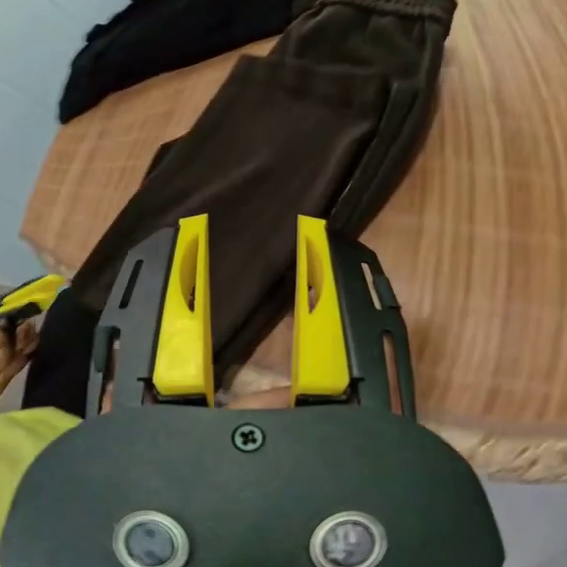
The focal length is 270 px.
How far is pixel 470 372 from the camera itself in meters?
0.201

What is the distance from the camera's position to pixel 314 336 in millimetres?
77

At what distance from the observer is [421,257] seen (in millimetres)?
222

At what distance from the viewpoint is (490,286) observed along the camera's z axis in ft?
0.645

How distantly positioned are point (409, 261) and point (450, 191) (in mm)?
77

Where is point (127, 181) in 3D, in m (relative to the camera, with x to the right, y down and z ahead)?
(-0.290, -0.182, 0.426)

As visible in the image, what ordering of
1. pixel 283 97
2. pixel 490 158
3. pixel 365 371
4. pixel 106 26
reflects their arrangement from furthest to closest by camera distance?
pixel 106 26, pixel 283 97, pixel 490 158, pixel 365 371

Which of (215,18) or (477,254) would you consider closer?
(477,254)

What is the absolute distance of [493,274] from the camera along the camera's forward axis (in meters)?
0.194

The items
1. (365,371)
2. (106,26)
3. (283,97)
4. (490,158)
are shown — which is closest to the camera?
(365,371)

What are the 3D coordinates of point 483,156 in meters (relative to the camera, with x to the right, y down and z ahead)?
(0.196, -0.109, 0.203)

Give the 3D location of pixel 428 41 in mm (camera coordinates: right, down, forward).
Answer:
(177, -259, 204)

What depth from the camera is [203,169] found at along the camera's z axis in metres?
0.310

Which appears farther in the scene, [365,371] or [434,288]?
[434,288]

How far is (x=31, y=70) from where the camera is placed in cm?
63.3

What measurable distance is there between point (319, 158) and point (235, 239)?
0.401ft

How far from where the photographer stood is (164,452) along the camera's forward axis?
0.046 meters

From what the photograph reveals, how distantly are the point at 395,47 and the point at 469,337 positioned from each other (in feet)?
1.013

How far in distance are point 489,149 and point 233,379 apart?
356 mm

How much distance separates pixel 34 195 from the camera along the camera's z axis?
2.121 feet

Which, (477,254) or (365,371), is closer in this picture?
(365,371)

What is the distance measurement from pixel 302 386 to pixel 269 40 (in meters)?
0.529

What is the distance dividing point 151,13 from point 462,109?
2.144ft
